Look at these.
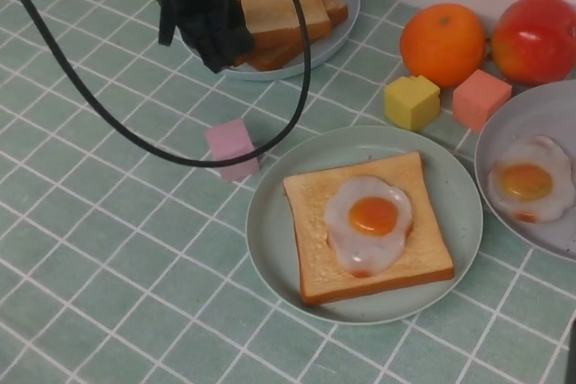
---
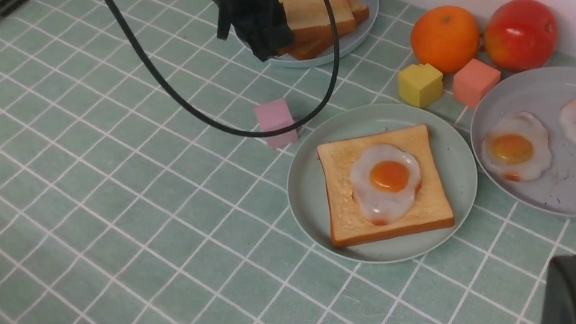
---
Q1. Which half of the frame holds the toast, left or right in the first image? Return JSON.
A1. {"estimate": "right"}

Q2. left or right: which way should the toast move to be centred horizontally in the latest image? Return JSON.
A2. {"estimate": "left"}

